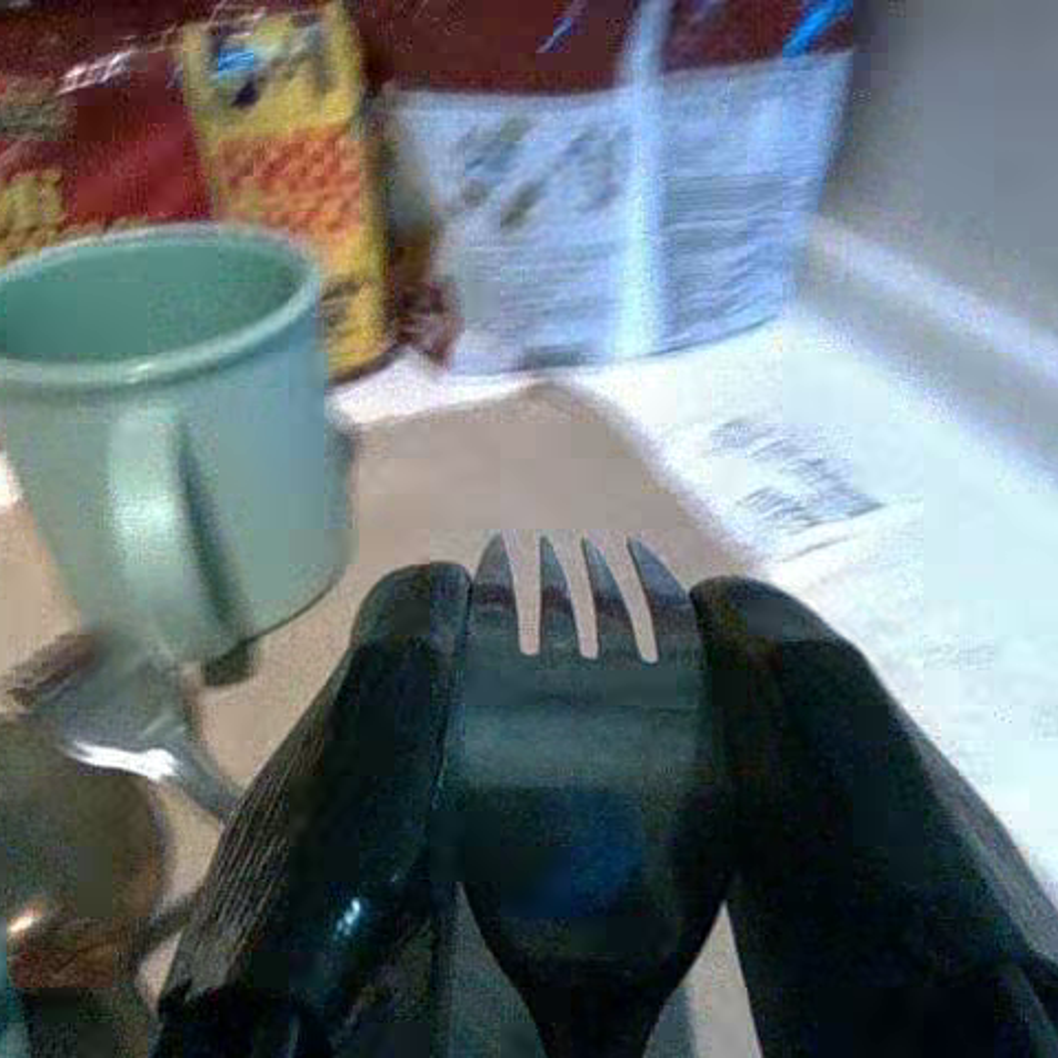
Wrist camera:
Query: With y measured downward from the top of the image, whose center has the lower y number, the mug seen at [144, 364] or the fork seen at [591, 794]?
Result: the mug
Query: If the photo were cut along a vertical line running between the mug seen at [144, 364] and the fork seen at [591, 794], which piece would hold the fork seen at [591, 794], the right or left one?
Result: right
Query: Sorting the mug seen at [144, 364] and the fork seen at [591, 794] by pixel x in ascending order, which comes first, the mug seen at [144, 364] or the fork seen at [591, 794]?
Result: the mug
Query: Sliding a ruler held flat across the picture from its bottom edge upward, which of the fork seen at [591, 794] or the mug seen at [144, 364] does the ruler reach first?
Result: the fork
